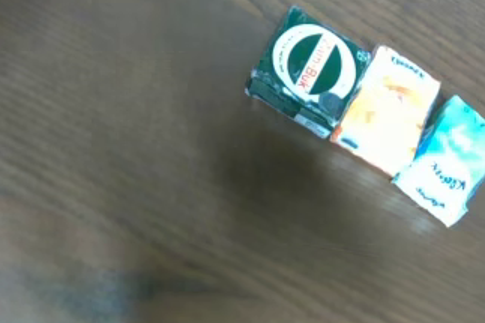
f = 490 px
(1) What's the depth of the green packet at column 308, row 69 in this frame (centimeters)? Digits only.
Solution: 30.6
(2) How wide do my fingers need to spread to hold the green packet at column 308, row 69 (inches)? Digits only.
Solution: 2.4
